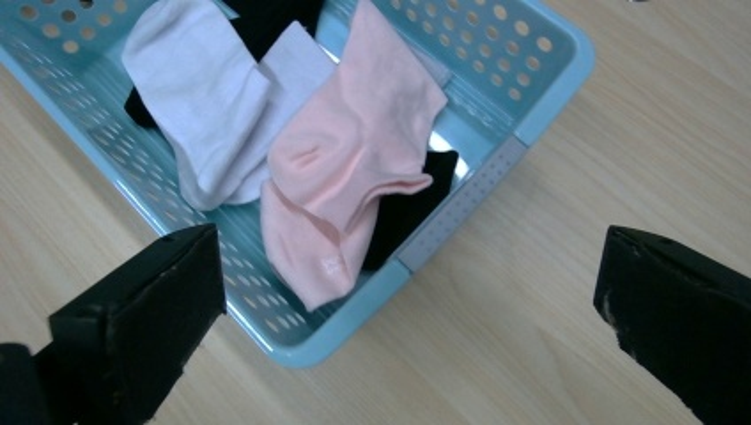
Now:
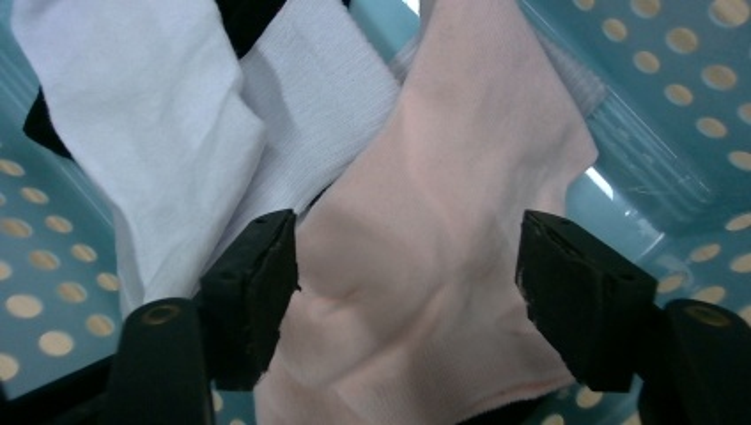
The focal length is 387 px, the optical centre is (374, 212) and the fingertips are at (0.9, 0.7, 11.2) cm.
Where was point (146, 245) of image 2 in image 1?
[197, 156]
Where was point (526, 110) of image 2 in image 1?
[400, 70]
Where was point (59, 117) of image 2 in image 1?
[147, 99]
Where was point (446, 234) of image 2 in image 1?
[361, 122]
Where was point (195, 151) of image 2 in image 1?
[229, 104]
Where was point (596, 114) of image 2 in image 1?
[448, 85]
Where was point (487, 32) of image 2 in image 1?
[377, 34]
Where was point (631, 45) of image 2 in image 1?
[452, 46]
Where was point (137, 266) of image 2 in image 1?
[191, 167]
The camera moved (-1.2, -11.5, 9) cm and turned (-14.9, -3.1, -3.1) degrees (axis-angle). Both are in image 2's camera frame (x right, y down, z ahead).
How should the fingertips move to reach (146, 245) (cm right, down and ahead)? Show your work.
Match in image 1: (197, 156)
Lens distortion: small
Corrected for the turn = (197, 156) rotated by (14.9, 3.1, 3.1) degrees = (215, 40)
Shift in y = 40 − 245 = -205 px
Pixels from centre = 40 − 212 = -172 px
Depth = (focal length × move down − pixels from centre × move ahead) / shift = (387 × (-11.5) − (-172) × 9) / (-205) = (-4450.5 − (-1548)) / (-205) = -2902.5 / (-205) = 14.2 cm
Right of the camera = (x − centre x) × depth / focal length = (146 − 374) × 14.2 / 387 = -8.4 cm
Down from the camera = (y − centre y) × depth / focal length = (245 − 212) × 14.2 / 387 = 1.2 cm
Offset = (right, down, depth) − fingertips = (-8.4, 1.2, 14.2) − (0.9, 0.7, 11.2) = (-9.3, 0.5, 3.0) cm
Between the fingers? no
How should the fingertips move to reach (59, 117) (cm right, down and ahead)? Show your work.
Match in image 1: (147, 99)
Lens distortion: small
Corrected for the turn = (147, 99) rotated by (14.9, 3.1, 3.1) degrees = (158, -30)
Shift in y = -30 − 117 = -147 px
Pixels from centre = -30 − 212 = -242 px
Depth = (focal length × move down − pixels from centre × move ahead) / shift = (387 × (-11.5) − (-242) × 9) / (-147) = (-4450.5 − (-2178)) / (-147) = -2272.5 / (-147) = 15.5 cm
Right of the camera ≈ -12.8 cm
Down from the camera ≈ -3.8 cm
Offset = (right, down, depth) − fingertips = (-12.8, -3.8, 15.5) − (0.9, 0.7, 11.2) = (-13.7, -4.5, 4.3) cm
Between the fingers? no
